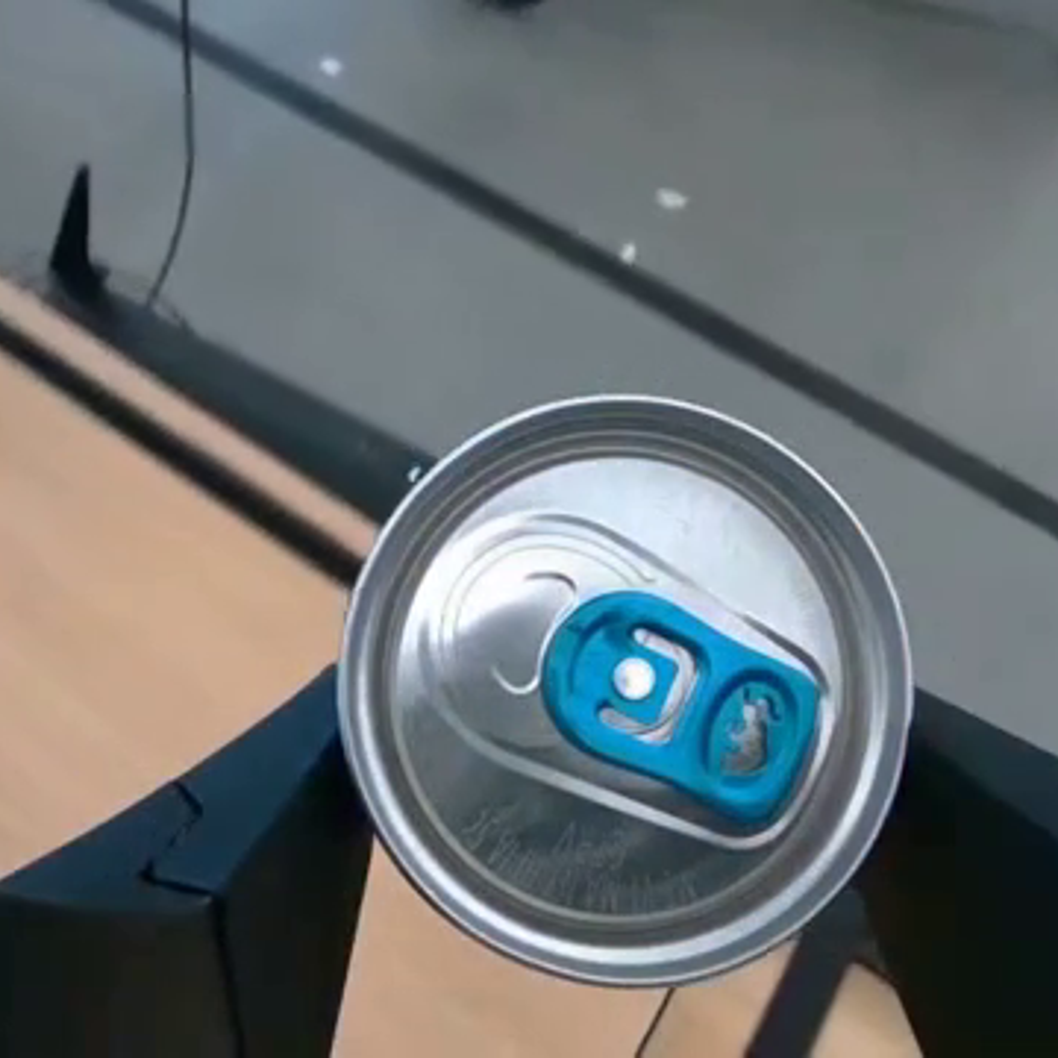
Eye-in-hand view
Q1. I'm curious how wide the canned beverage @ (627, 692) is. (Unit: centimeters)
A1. I'd say 5.2 cm.

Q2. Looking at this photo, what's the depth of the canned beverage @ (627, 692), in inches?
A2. Close to 3.4 in.

